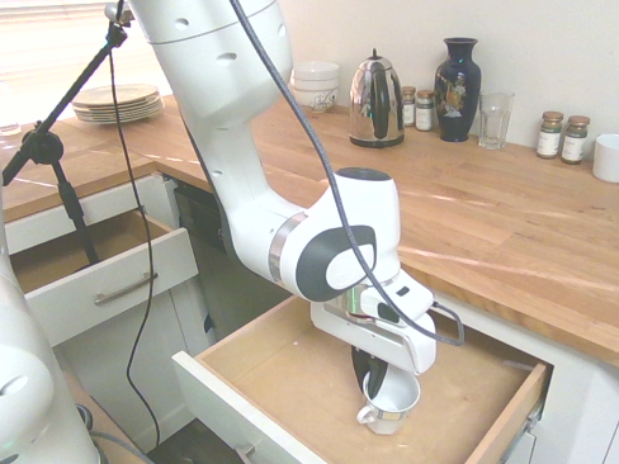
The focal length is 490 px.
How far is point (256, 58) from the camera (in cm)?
38.3
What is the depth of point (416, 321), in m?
0.614
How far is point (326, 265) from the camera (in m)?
0.512
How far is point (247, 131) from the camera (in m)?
0.524
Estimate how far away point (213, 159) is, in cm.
51.4
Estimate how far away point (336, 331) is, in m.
0.707
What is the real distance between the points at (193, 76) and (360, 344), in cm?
41.6
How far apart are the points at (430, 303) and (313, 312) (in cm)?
19.0
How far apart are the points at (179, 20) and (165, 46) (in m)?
0.025
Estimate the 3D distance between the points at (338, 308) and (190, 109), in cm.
34.8
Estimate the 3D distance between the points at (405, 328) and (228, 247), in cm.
23.4
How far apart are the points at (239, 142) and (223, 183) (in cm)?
4.8
